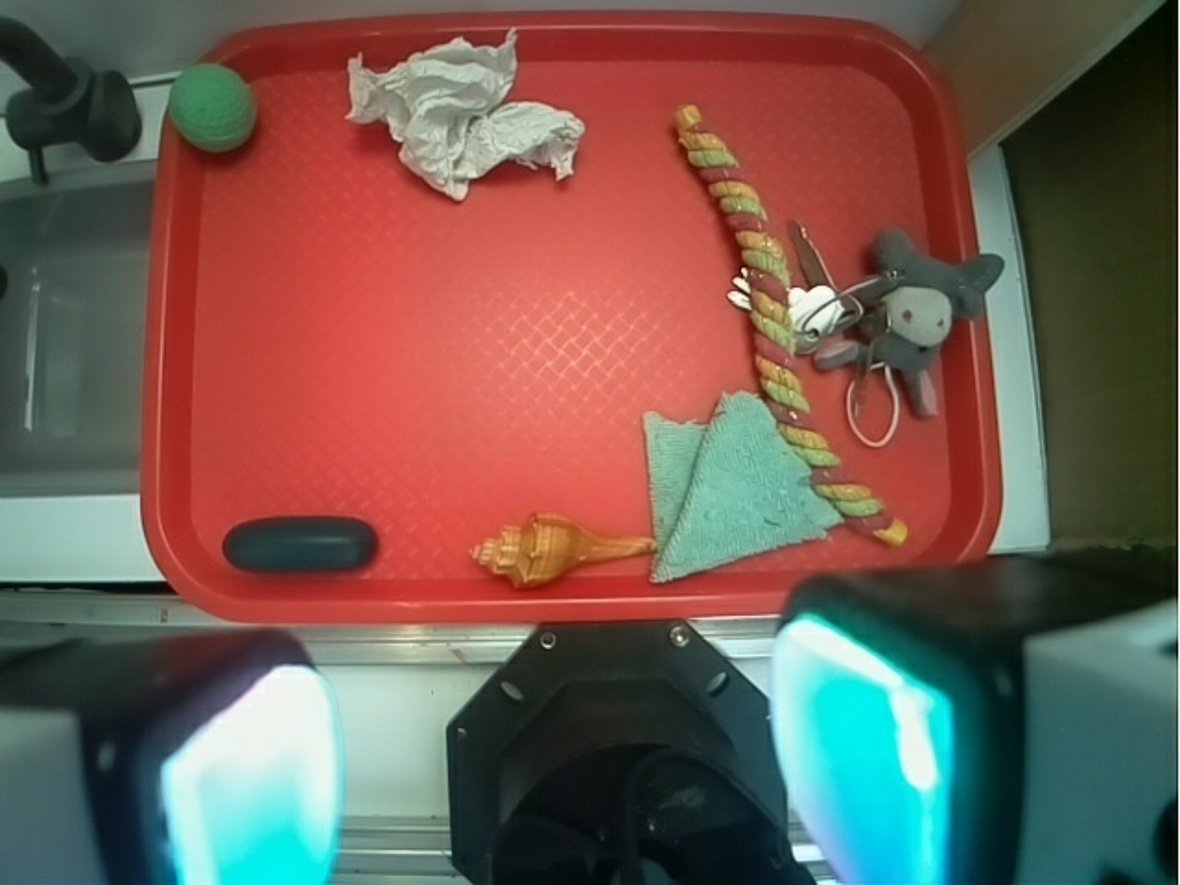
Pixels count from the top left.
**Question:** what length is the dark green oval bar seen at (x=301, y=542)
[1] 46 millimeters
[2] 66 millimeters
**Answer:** 2

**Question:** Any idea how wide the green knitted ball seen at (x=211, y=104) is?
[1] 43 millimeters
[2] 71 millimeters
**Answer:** 1

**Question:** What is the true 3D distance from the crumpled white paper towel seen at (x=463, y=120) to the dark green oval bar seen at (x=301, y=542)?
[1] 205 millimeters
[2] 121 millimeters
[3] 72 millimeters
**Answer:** 1

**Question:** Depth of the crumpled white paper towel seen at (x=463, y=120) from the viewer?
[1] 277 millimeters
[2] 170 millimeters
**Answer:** 1

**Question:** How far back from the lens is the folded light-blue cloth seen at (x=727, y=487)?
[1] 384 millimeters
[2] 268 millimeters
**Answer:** 2

